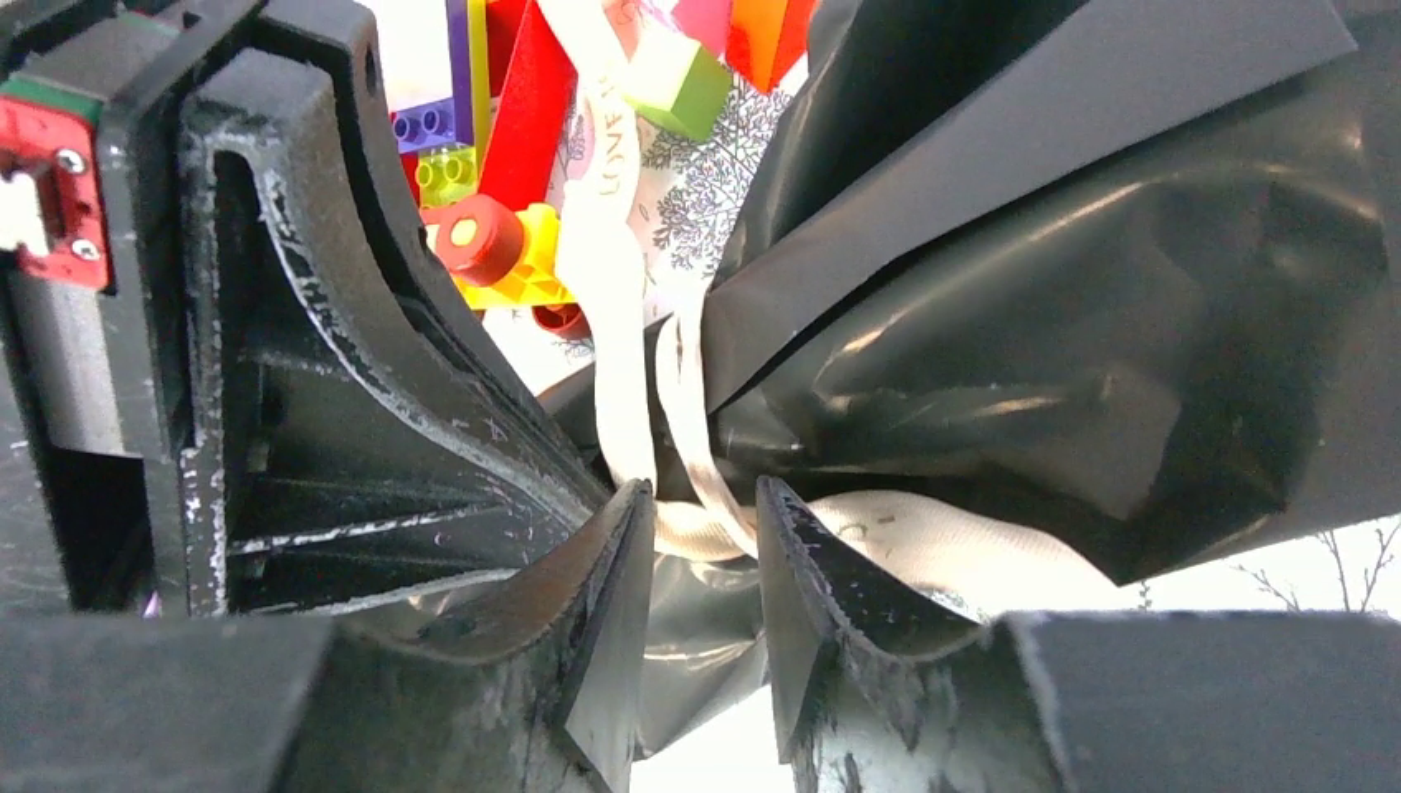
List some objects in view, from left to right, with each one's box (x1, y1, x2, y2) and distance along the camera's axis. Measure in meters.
red toy block: [0, 96, 111, 289]; 0.068 m
purple toy block: [444, 0, 476, 145]; 0.264 m
yellow toy block: [453, 203, 575, 311]; 0.242 m
red toy block: [477, 0, 577, 211]; 0.268 m
red toy block: [532, 304, 591, 340]; 0.258 m
green toy block: [623, 28, 732, 140]; 0.235 m

